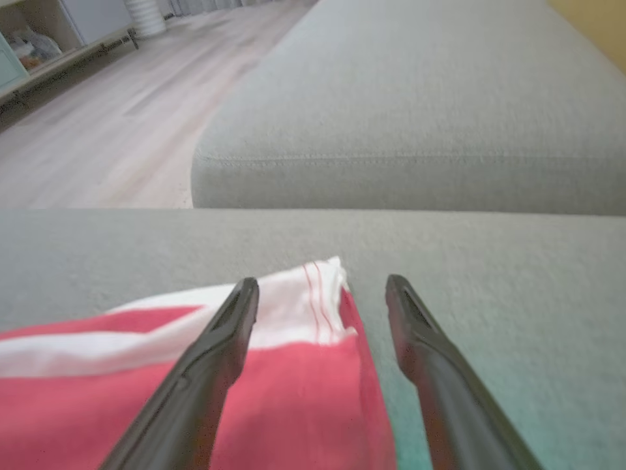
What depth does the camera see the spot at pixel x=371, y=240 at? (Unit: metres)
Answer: ~0.200 metres
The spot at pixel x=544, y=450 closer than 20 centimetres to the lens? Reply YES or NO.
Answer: YES
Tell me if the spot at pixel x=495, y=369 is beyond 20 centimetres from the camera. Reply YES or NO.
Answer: NO
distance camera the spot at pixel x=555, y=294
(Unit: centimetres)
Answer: ~15.1 centimetres
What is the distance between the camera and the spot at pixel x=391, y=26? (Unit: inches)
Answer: ~21.1 inches
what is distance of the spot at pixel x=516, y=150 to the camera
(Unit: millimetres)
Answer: ~310 millimetres
